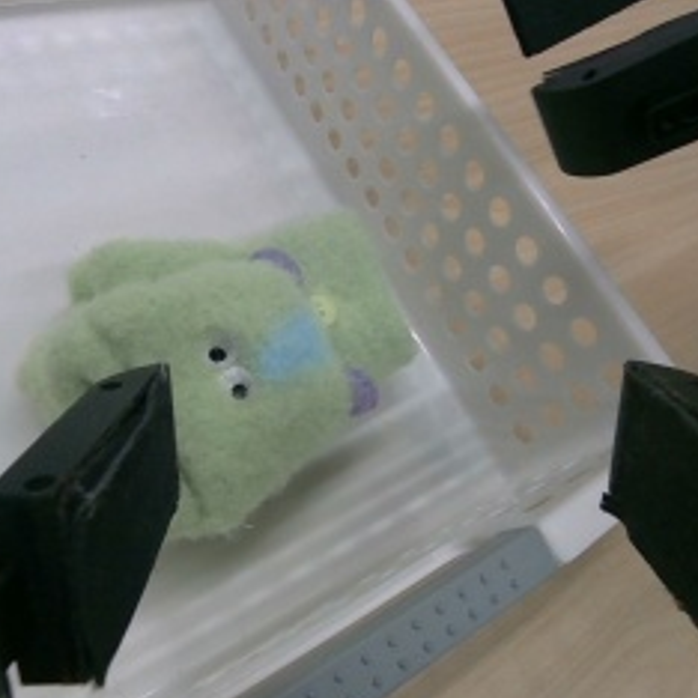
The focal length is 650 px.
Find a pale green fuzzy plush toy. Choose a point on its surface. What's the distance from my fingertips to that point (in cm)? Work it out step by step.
Where the fingertips would meet: pixel (401, 398), depth ≈ 11.4 cm
Pale green fuzzy plush toy: pixel (269, 317), depth ≈ 17.4 cm
Forward = object depth - fingertip depth = 17.4 - 11.4 = 6.0 cm
Right of the fingertips ≈ -3.0 cm
Down from the fingertips ≈ -1.8 cm
Distance = sqrt(forward^2 + right^2 + down^2) = sqrt(6.0^2 + (-3.0)^2 + (-1.8)^2) = 6.9 cm
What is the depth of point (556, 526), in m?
0.143
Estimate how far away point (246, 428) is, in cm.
16.9
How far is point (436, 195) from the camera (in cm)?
22.1
